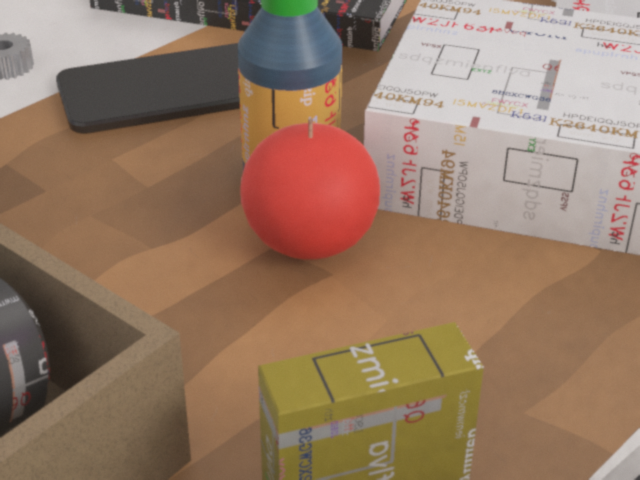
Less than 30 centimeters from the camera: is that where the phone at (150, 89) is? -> no
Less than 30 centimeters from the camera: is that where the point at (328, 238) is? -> no
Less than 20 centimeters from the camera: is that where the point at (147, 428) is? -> no
